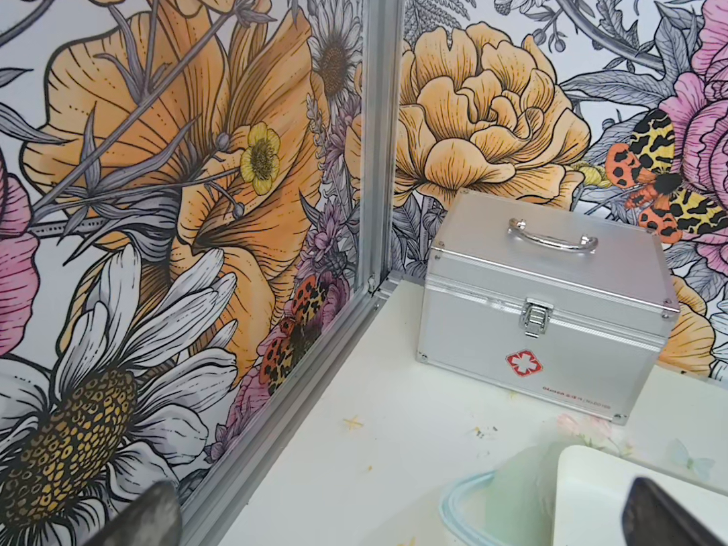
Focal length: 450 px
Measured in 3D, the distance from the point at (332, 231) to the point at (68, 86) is 37 cm.
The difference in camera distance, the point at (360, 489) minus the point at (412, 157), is -19 cm.
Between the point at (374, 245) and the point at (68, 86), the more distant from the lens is the point at (374, 245).
